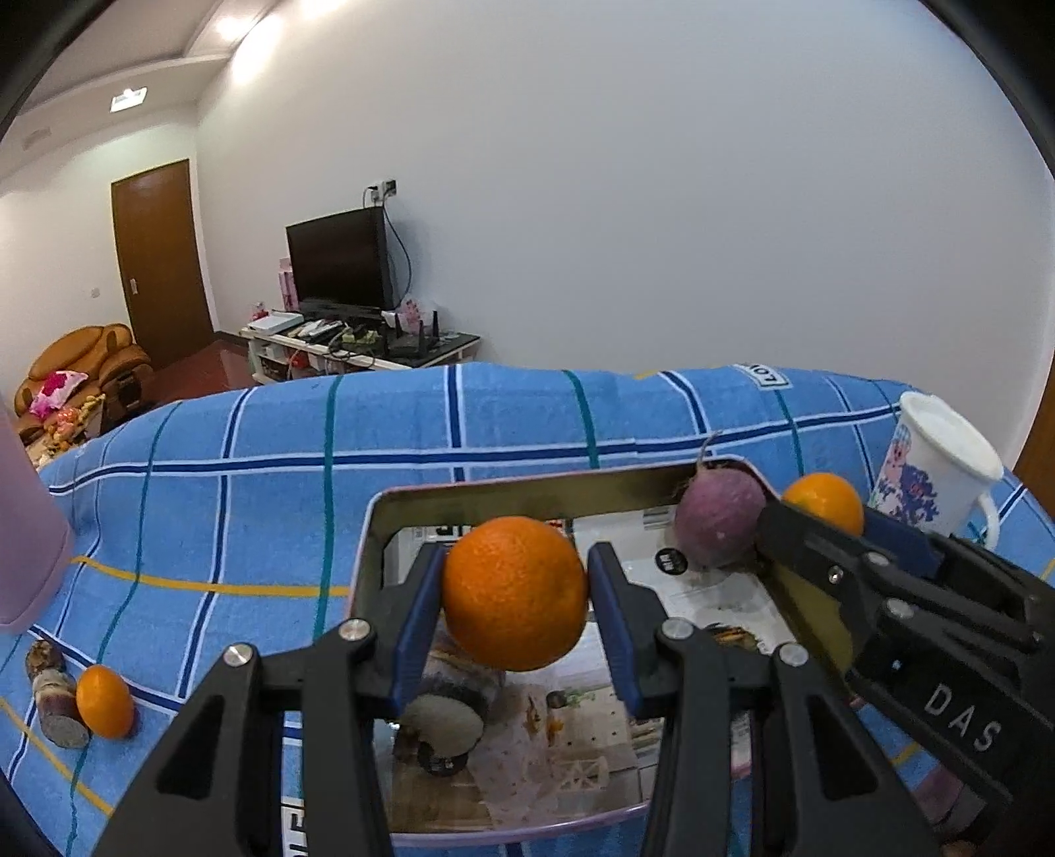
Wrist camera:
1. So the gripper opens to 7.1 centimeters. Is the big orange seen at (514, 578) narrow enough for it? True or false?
true
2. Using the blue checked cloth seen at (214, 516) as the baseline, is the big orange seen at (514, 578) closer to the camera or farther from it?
closer
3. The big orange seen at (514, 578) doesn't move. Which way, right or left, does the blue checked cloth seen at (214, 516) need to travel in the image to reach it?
right
